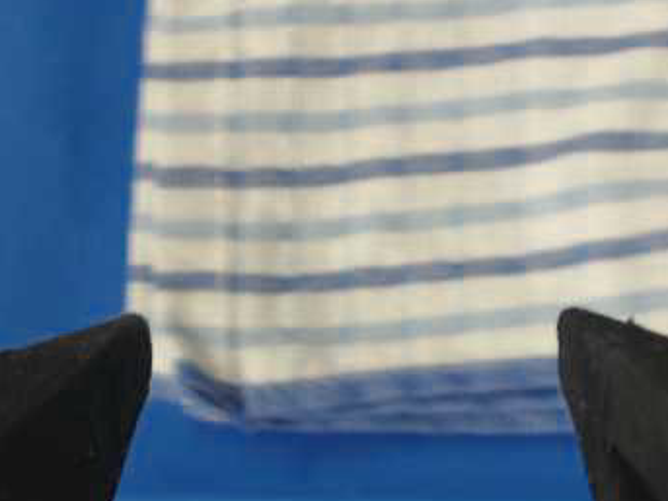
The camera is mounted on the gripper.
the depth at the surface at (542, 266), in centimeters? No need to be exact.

The depth is 29 centimeters.

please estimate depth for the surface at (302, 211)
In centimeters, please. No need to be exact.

The surface at (302, 211) sits about 30 centimeters away.

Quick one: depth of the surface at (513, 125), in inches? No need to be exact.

The surface at (513, 125) sits about 12 inches away.

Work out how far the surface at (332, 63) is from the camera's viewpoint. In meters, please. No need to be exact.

It's 0.31 meters away.

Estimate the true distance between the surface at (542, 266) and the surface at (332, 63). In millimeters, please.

That's roughly 71 millimeters.

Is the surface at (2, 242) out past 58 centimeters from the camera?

No

